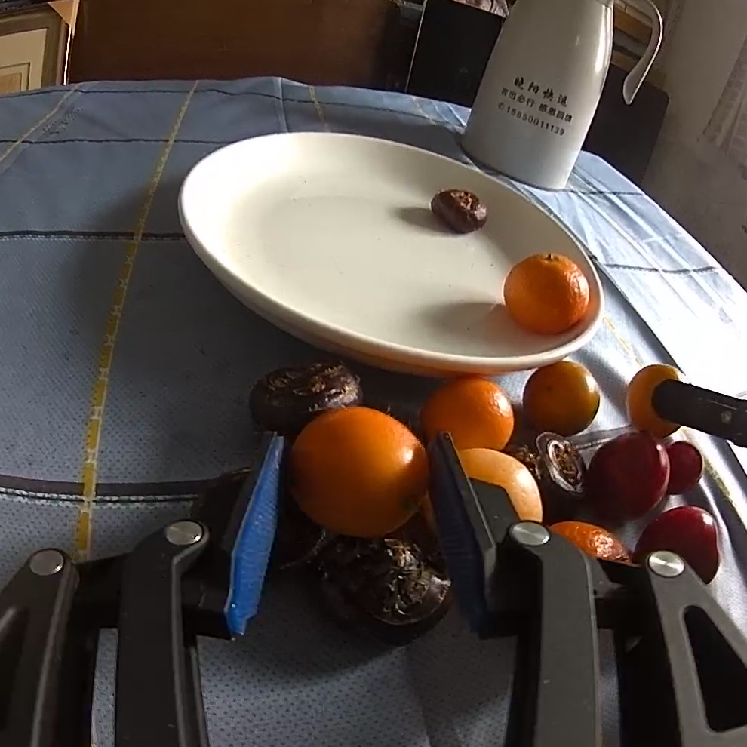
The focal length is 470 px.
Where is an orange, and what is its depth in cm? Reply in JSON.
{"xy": [359, 470], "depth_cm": 10.8}
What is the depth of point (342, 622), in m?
0.119
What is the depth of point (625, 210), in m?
0.501
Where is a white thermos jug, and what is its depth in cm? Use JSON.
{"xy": [543, 78], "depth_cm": 40.7}
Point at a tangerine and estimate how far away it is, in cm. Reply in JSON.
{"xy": [472, 409], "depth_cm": 16.9}
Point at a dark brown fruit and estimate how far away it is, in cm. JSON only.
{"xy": [456, 208], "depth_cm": 31.6}
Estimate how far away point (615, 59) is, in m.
1.211
